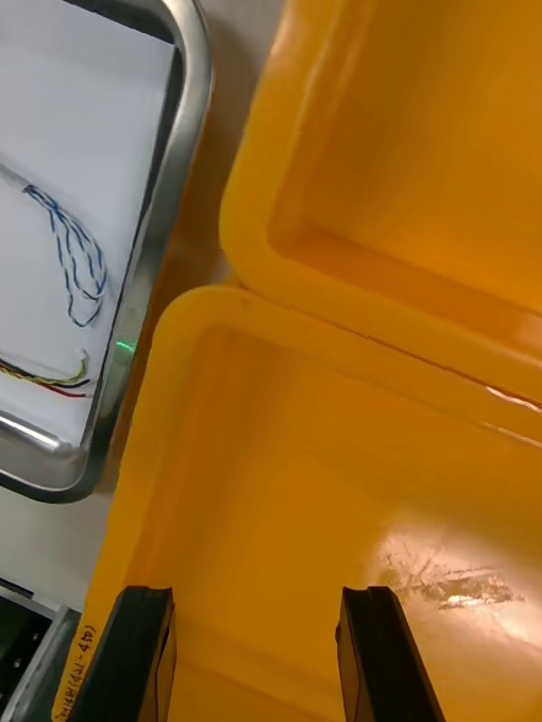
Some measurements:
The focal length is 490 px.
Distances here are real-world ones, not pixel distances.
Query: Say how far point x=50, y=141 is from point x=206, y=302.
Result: around 12.5 centimeters
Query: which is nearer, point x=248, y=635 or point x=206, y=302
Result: point x=206, y=302
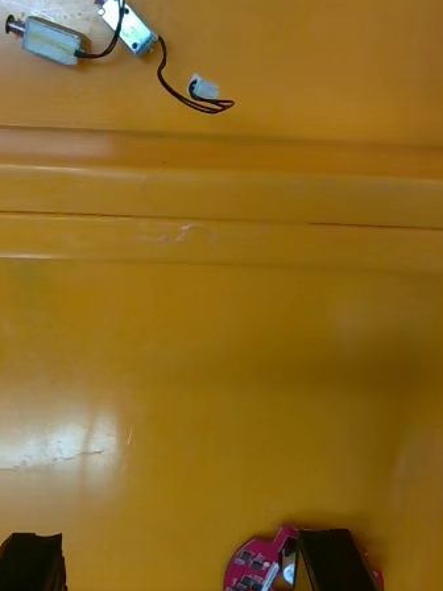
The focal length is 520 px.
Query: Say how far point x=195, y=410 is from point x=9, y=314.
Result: around 10.2 centimeters
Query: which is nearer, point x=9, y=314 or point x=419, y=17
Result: point x=419, y=17
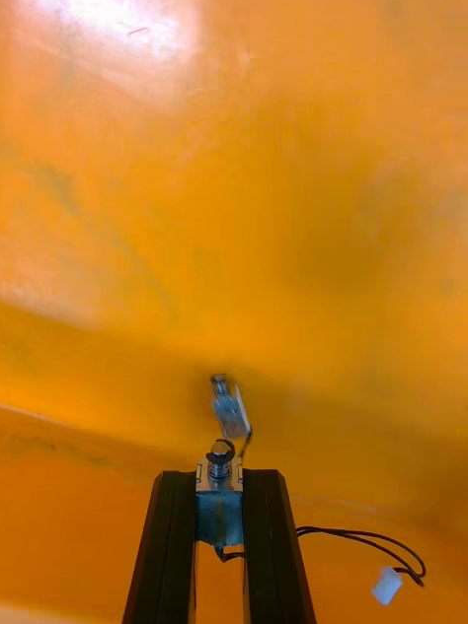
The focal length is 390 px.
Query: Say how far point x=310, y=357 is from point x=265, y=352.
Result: around 1.8 centimeters
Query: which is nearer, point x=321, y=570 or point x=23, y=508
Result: point x=23, y=508
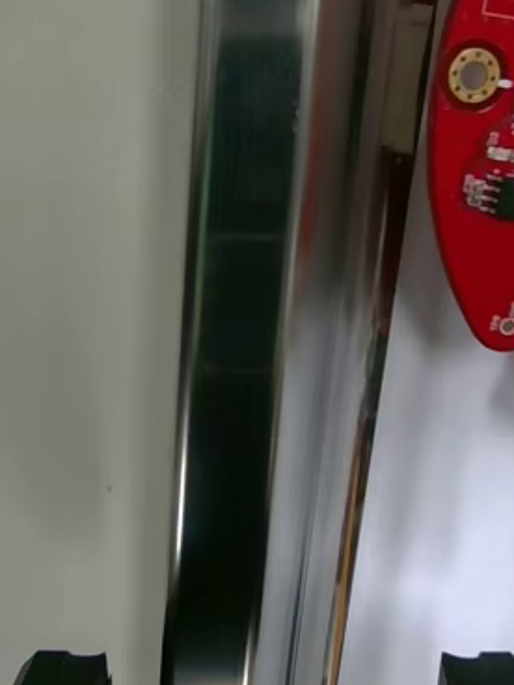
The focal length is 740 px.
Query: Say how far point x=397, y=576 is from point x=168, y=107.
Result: around 8.0 centimeters
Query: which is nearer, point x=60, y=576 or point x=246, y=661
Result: point x=246, y=661
